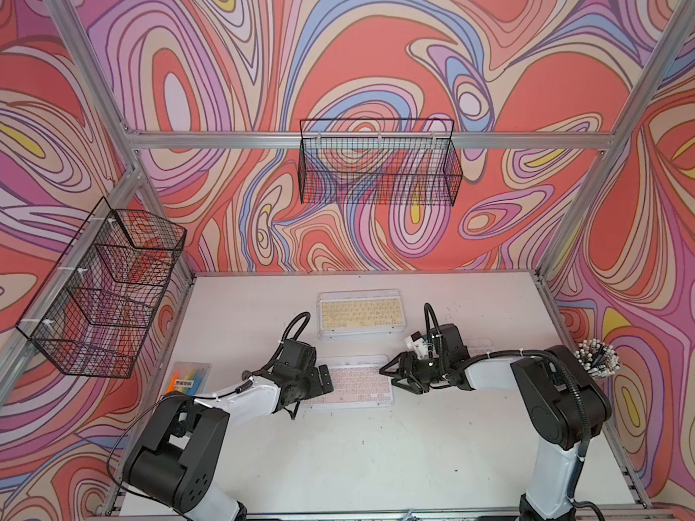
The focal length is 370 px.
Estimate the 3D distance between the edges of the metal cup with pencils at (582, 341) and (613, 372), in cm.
8.7
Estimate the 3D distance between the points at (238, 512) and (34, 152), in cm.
73.3
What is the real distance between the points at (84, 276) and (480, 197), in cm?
98.1
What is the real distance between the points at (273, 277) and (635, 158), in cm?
102.5
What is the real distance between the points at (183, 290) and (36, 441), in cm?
65.0
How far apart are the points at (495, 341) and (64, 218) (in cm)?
106.1
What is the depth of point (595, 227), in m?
1.023
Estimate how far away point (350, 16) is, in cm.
74.6
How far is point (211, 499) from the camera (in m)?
0.564
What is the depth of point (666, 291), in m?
0.776
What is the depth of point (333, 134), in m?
0.905
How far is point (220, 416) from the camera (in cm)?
47.6
